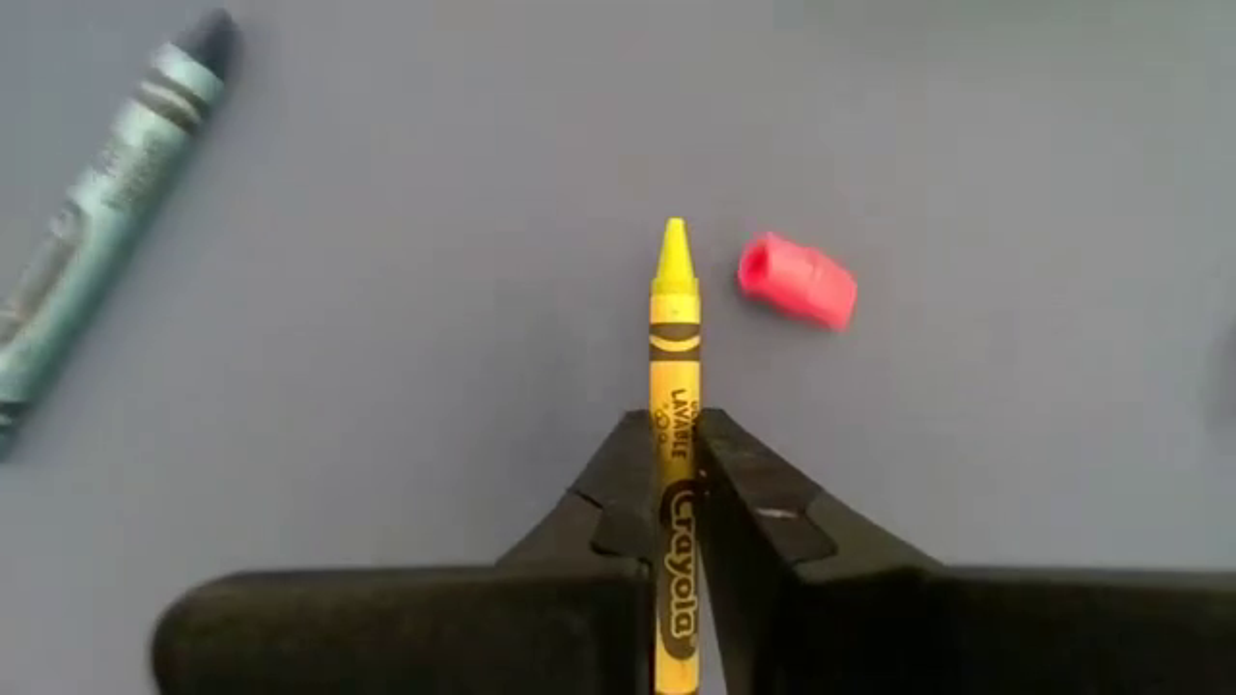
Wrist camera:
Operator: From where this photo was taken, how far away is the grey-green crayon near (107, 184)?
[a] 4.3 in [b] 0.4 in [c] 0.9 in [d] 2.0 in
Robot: [a] 4.3 in
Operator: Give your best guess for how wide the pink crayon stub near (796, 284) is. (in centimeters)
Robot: 1.4 cm
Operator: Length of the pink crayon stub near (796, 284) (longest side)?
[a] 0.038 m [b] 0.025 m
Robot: [b] 0.025 m
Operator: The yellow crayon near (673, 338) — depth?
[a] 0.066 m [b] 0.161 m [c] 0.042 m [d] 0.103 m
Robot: [d] 0.103 m
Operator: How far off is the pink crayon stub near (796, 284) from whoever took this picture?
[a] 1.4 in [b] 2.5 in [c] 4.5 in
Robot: [c] 4.5 in
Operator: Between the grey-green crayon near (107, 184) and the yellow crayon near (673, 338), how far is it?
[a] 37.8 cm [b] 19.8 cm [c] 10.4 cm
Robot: [c] 10.4 cm
